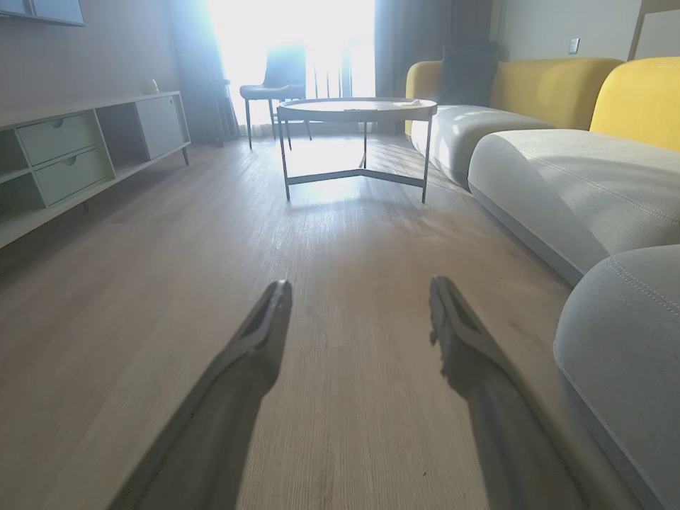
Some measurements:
(1) From this vantage point, how far off is point 409,93 (m)? Digits only.
Solution: 2.88
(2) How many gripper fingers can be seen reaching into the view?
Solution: Two gripper fingers.
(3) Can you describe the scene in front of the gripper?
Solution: It is a living room with a wood-look floor, seen from low down. A grey and yellow sofa runs along the right side, and a low cabinet with drawers stands along the left wall. A round table and a chair are further back, near a bright curtained window.
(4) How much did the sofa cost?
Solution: I can't tell what the sofa cost from a photo.
